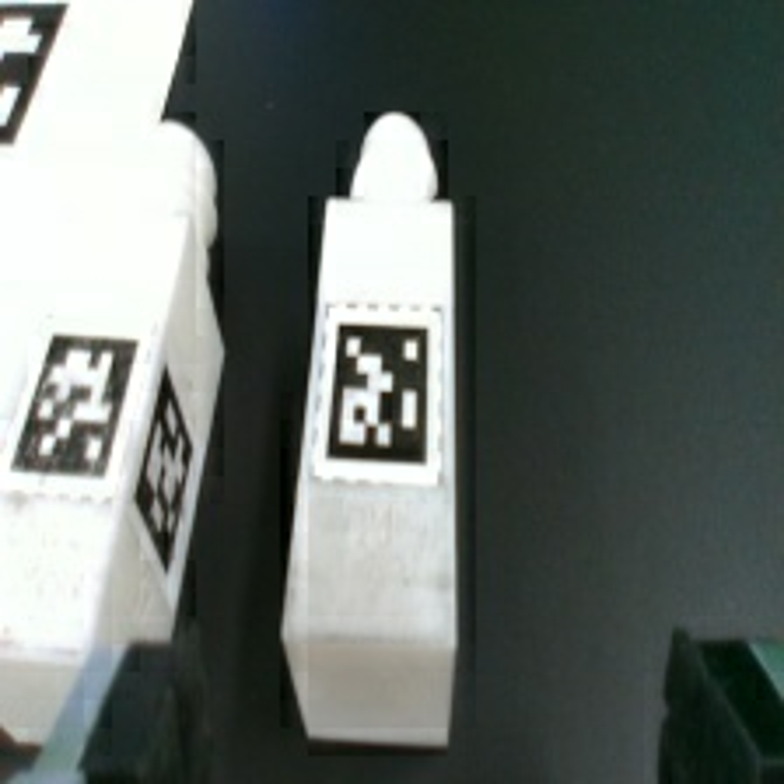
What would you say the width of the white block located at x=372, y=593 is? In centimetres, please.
approx. 2.9 centimetres
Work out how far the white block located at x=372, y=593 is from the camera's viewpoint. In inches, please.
approx. 3.8 inches
